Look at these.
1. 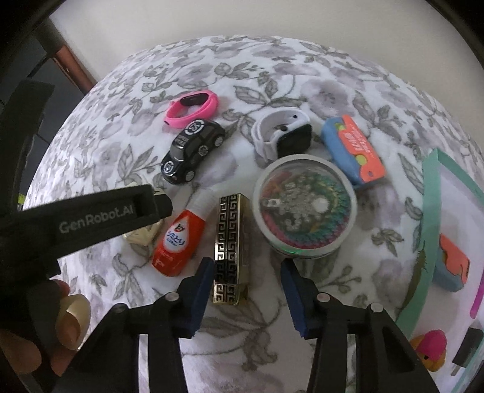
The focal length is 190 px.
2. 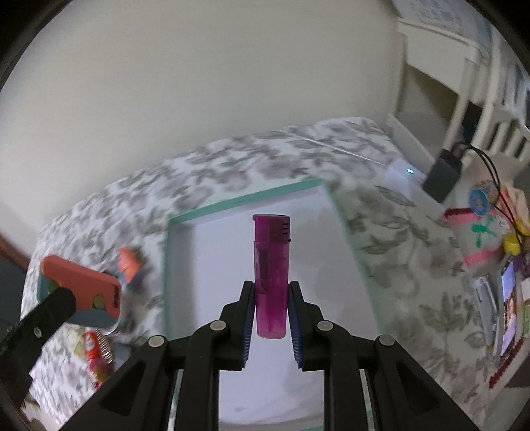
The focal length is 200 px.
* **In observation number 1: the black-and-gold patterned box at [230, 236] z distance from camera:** 12.8 cm.
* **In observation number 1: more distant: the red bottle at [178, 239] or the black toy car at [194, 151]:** The black toy car.
